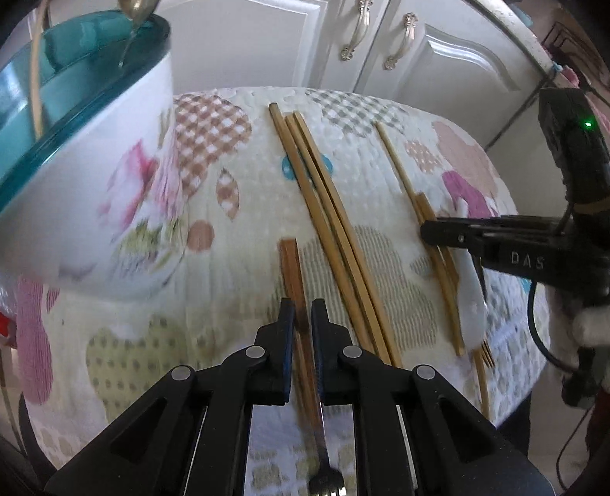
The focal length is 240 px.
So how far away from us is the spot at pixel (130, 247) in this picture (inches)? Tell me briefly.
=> The camera is separated from the spot at pixel (130, 247) by 2.9 in.
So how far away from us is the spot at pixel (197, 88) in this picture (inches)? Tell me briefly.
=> The camera is separated from the spot at pixel (197, 88) by 9.8 in.
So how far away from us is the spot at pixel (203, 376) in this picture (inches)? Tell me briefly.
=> The camera is separated from the spot at pixel (203, 376) by 2.6 in.
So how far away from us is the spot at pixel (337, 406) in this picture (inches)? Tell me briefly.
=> The camera is separated from the spot at pixel (337, 406) by 4.7 in.
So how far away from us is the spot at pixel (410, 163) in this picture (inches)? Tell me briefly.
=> The camera is separated from the spot at pixel (410, 163) by 8.4 in.
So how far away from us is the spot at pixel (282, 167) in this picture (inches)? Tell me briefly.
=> The camera is separated from the spot at pixel (282, 167) by 7.0 in.
